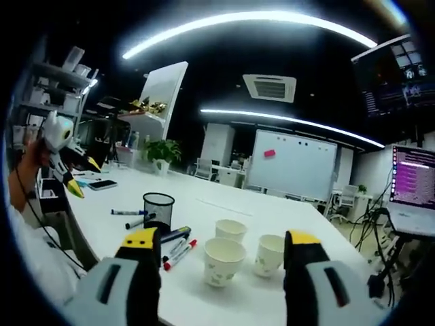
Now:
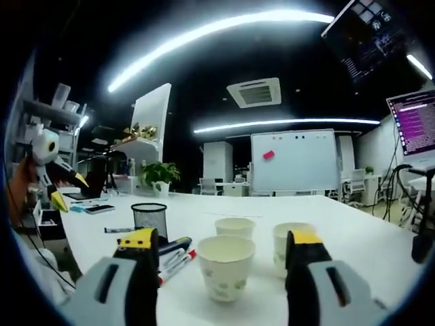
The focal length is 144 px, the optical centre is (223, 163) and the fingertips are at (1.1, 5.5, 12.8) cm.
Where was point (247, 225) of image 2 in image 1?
[241, 230]
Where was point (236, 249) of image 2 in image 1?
[231, 250]
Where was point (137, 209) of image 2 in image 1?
[148, 201]
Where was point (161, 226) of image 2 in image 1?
[166, 218]
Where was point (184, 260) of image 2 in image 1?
[186, 249]
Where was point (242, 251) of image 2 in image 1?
[237, 254]
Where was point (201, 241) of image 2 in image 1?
[207, 241]
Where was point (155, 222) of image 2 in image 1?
[164, 214]
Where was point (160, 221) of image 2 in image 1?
[166, 214]
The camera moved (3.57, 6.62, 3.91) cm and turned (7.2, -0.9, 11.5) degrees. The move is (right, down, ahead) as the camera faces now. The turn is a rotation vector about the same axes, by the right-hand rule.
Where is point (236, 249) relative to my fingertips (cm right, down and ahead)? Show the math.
Same point in image 1: (231, 250)
Lens distortion: too large to triangulate
Depth: about 16.9 cm
Right of the camera: about 1.7 cm
Down from the camera: about 11.7 cm
Offset = (right, down, depth) - fingertips = (1.7, 11.7, 16.9) - (1.1, 5.5, 12.8) = (0.6, 6.2, 4.1) cm
Between the fingers? no
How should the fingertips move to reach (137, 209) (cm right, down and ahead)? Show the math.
Same point in image 1: (148, 201)
Lens distortion: large, but it has little effect on this depth
Without the rotation = (148, 201) rotated by (-7.2, 0.9, -11.5) degrees = (159, 236)
Parallax in y = 236 - 209 = 27 px
Pixels from centre = 236 - 163 = 73 px
Depth = (focal length * move down - pixels from centre * move ahead) / parallax = (144 * 6.62 - 73 * 3.91) / 27 = (953.28 - 285.43) / 27 = 667.85 / 27 = 24.7 cm
Right of the camera: about -17.9 cm
Down from the camera: about 9.6 cm
Offset = (right, down, depth) - fingertips = (-17.9, 9.6, 24.7) - (1.1, 5.5, 12.8) = (-19.0, 4.1, 11.9) cm
Between the fingers? no
